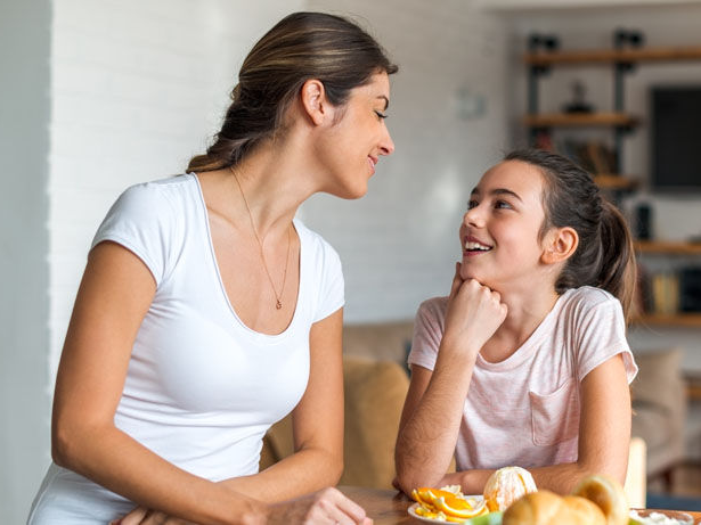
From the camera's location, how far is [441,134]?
5627 millimetres

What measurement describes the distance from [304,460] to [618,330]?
20.1 inches

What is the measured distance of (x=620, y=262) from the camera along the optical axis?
176 centimetres

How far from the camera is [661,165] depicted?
6117mm

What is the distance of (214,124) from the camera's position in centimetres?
354

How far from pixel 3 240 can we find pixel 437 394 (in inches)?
74.8

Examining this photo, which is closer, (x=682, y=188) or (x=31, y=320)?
(x=31, y=320)

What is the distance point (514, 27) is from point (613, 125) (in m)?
0.92

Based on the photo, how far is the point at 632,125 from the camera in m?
6.25

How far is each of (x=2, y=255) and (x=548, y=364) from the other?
6.42 feet

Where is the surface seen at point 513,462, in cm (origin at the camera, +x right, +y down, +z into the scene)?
(26, 32, 162)

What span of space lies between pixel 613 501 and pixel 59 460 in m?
0.72

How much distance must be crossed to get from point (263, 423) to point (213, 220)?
0.31 meters

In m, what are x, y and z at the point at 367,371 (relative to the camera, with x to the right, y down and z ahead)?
(0.04, 0.28, 2.67)

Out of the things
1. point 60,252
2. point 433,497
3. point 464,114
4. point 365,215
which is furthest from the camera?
point 464,114

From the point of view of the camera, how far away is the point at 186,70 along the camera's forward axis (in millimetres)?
3414

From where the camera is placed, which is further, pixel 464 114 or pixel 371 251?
pixel 464 114

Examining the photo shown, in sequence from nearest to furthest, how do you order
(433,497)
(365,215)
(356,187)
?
(433,497), (356,187), (365,215)

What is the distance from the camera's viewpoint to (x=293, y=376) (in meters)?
1.46

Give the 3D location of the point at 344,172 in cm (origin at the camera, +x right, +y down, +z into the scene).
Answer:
(-1, -13, 148)

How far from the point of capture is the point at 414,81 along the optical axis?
527 centimetres

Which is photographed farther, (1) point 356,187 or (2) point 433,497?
(1) point 356,187

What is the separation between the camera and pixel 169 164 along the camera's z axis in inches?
133
